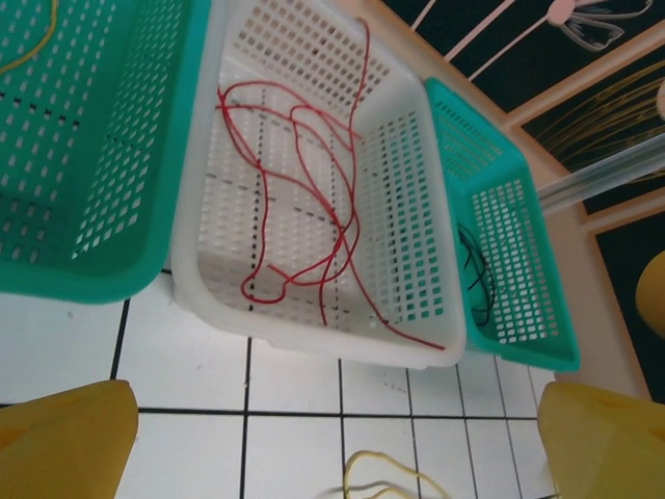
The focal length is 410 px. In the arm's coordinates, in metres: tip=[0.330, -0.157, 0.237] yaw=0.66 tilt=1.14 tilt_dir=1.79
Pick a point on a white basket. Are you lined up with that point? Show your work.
White basket: pixel (298, 44)
Going straight down, the gripper lands at: (78, 447)
Gap right in the image ≈ 0.090 m
Gap up in the image ≈ 0.386 m
Image right, in the arm's axes = (cos(yaw), sin(yaw)) = (cos(0.66), sin(0.66)) = (0.790, 0.613)
Image up, in the arm's axes = (-sin(yaw), cos(yaw)) = (-0.613, 0.790)
Move = gap right × image right + gap up × image up = 0.090 × (0.790, 0.613) + 0.386 × (-0.613, 0.790) = (-0.166, 0.360) m
Goal = tip + move = (0.330, -0.157) + (-0.166, 0.360) = (0.164, 0.203) m
Distance to move = √((-0.166)² + 0.360²) = 0.396 m
Lined up (within 0.02 m)? 0.396 ≥ 0.02, so no
